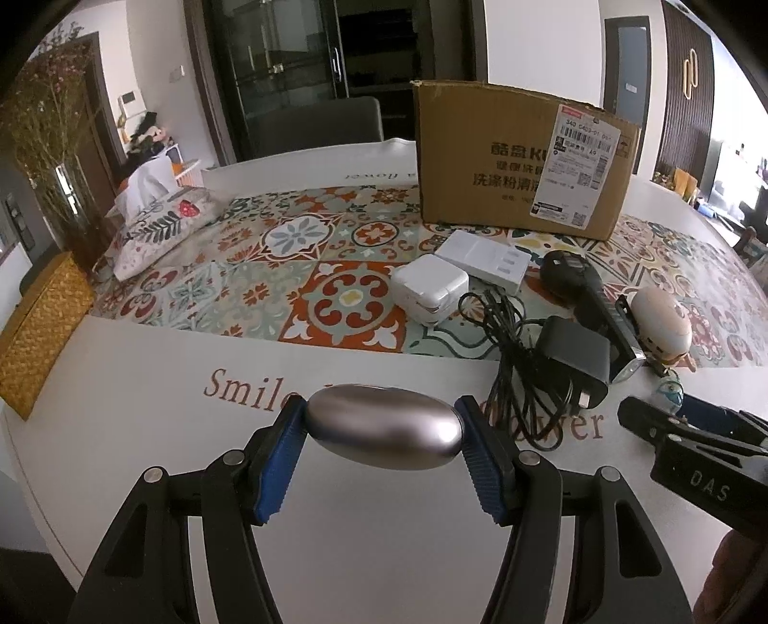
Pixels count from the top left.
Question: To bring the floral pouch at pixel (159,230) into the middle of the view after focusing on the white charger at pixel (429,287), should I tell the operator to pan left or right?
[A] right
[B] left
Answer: [B]

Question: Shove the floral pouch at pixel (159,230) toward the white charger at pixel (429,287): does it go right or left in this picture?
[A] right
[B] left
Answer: [A]

